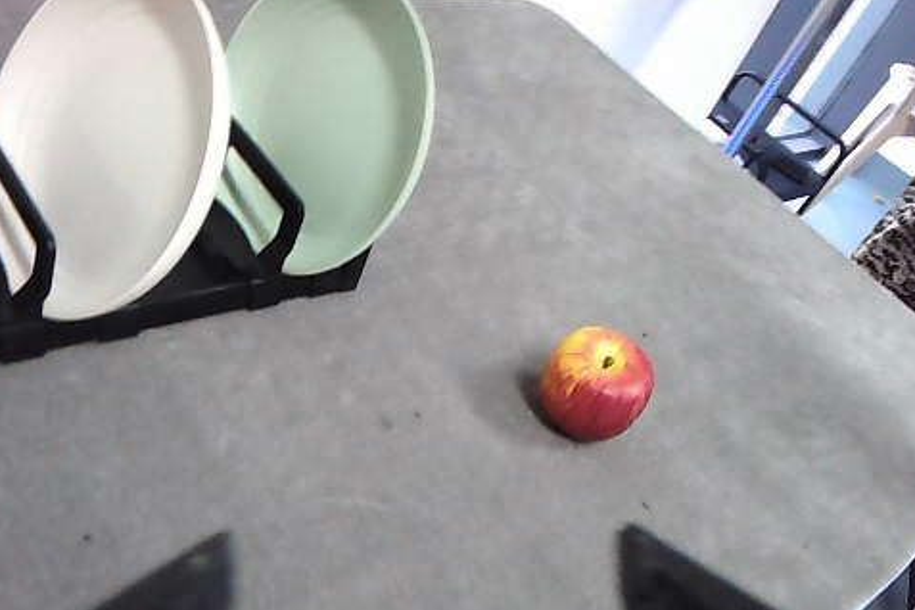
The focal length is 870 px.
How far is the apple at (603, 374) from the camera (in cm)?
57.7
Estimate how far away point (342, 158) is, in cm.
58.4
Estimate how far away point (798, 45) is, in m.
1.24
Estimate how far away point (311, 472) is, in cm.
50.7
